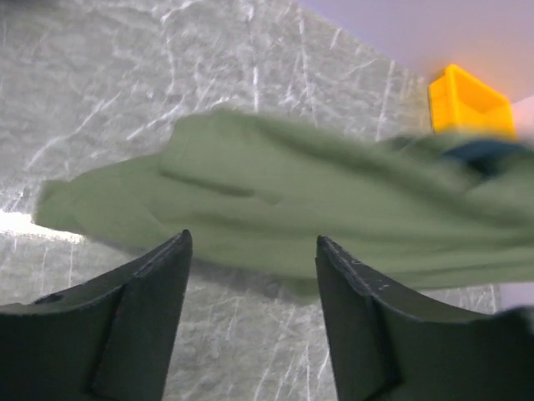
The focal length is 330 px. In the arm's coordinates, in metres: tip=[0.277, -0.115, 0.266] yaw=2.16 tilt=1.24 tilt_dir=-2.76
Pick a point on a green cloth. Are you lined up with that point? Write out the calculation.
Green cloth: pixel (251, 220)
Going straight down, the gripper lands at: (143, 274)
Error right in the picture: about 0.097 m
Error up in the picture: about 0.061 m
Picture right, in the arm's axes = (cos(yaw), sin(yaw)) = (cos(2.16), sin(2.16)) = (-0.556, 0.831)
Picture up, in the arm's axes = (-sin(yaw), cos(yaw)) = (-0.831, -0.556)
Move = error right * picture right + error up * picture up = 0.097 * (-0.556, 0.831) + 0.061 * (-0.831, -0.556) = (-0.105, 0.047) m
Goal = tip + move = (0.277, -0.115) + (-0.105, 0.047) = (0.172, -0.068) m
Distance to move = sqrt((-0.105)^2 + 0.047^2) = 0.115 m
Lined up (within 0.02 m)? 0.115 >= 0.02, so no
